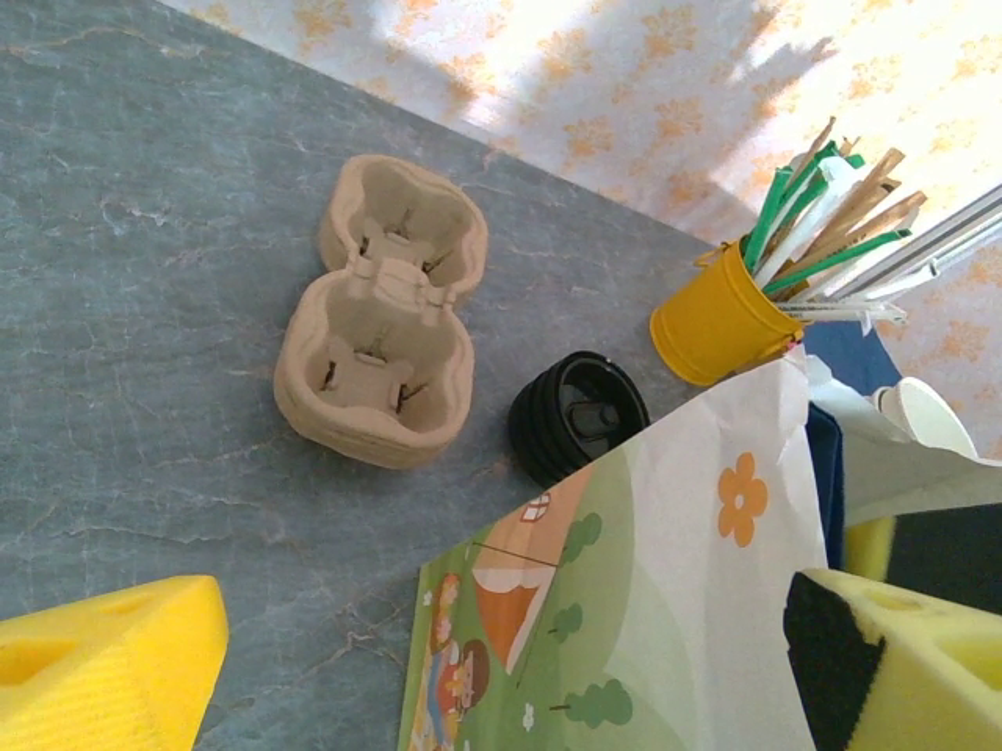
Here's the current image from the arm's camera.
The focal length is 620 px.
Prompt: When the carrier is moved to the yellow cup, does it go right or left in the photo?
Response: right

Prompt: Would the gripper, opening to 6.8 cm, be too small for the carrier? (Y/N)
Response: Y

